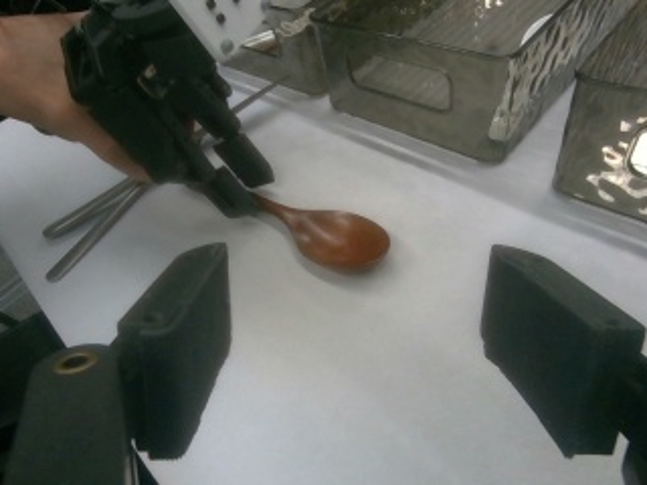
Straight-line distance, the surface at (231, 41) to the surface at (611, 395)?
Close to 19.5 centimetres.
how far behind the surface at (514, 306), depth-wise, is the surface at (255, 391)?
Something like 13.5 centimetres.
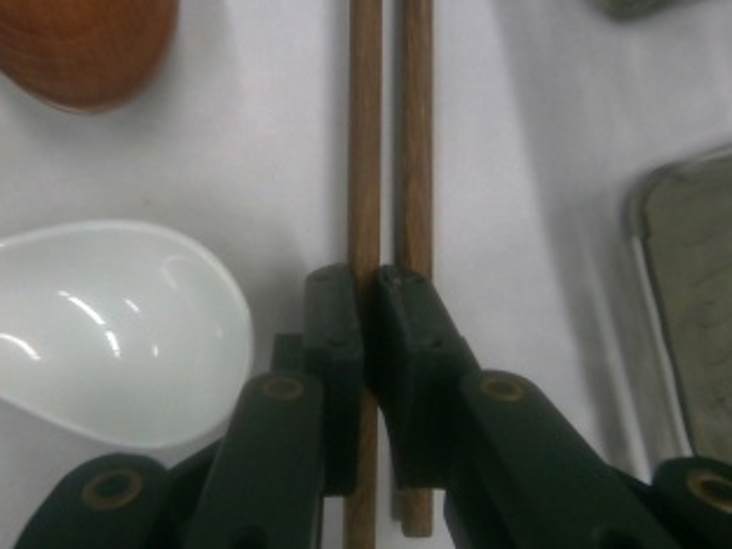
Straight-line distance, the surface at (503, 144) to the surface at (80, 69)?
Close to 8.7 centimetres.
